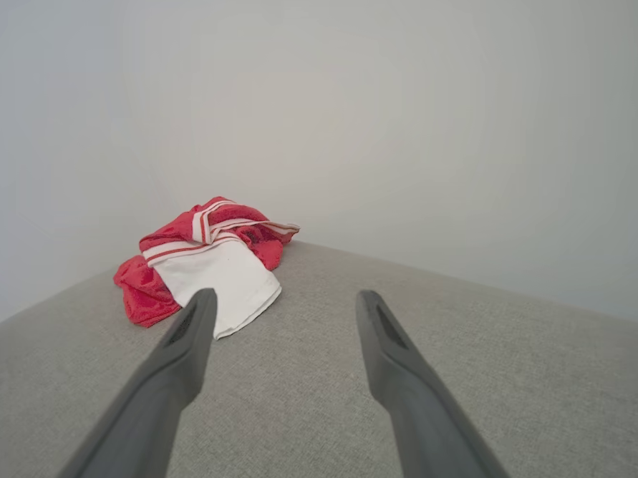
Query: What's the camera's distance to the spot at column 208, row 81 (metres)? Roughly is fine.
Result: 0.65 metres
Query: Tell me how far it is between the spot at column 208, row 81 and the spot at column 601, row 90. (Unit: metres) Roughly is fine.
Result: 0.58 metres
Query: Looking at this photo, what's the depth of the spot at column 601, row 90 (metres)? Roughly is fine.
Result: 0.39 metres
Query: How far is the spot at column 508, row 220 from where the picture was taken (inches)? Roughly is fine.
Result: 19 inches
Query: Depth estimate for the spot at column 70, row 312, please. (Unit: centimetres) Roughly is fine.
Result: 38 centimetres
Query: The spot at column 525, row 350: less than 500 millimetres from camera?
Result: yes
